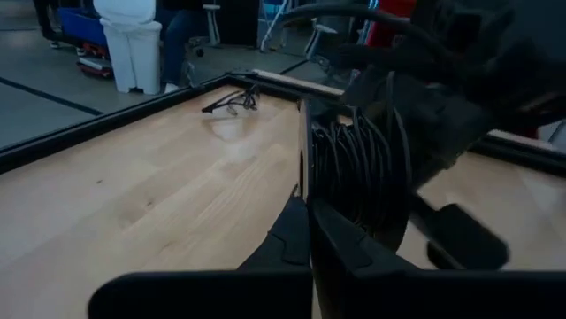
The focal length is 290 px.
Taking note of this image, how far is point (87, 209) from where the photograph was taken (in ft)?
0.920

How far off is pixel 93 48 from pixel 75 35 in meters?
0.196

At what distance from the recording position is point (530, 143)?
0.549m

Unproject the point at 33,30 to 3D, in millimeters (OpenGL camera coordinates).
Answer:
(-3449, 1796, -3887)

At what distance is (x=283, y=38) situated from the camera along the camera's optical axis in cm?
461.2

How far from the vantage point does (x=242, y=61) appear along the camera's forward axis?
3.476m

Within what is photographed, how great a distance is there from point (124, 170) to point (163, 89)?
8.530ft

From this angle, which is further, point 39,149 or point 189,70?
point 189,70

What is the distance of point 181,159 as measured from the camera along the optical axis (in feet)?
1.245

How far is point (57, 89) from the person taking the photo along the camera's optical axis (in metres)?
2.426

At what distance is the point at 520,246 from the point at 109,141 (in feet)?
1.742

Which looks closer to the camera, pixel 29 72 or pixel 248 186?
pixel 248 186

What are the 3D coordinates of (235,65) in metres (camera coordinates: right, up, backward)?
(-0.571, 1.122, -3.321)

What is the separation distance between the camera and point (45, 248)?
236mm

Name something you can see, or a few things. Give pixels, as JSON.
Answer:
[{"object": "cord", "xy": [358, 173]}]

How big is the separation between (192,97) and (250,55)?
11.433 ft

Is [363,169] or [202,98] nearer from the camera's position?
[363,169]

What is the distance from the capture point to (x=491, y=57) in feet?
0.515
